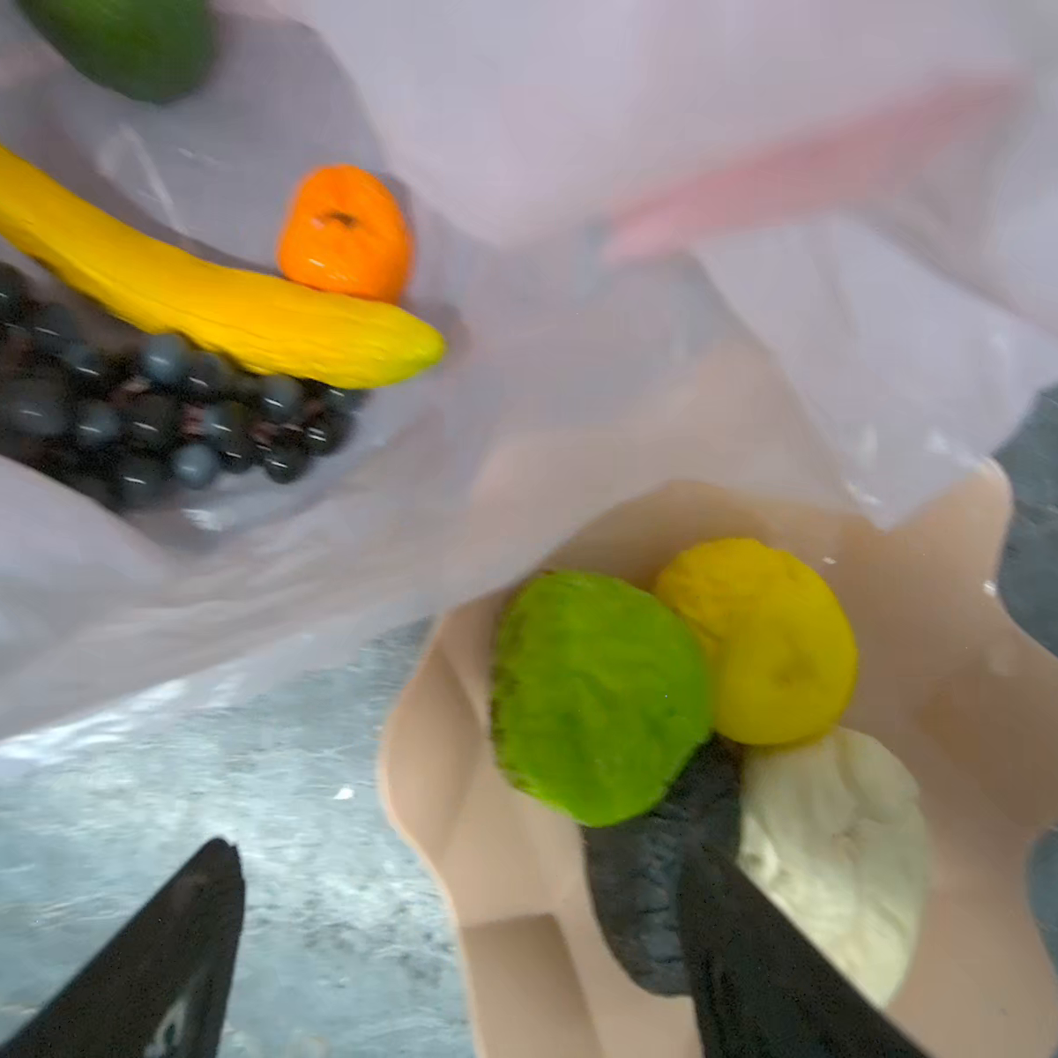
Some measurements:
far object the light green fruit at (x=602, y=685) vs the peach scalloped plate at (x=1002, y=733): peach scalloped plate
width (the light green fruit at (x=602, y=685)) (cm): 6.4
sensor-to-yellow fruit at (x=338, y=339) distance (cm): 21.2
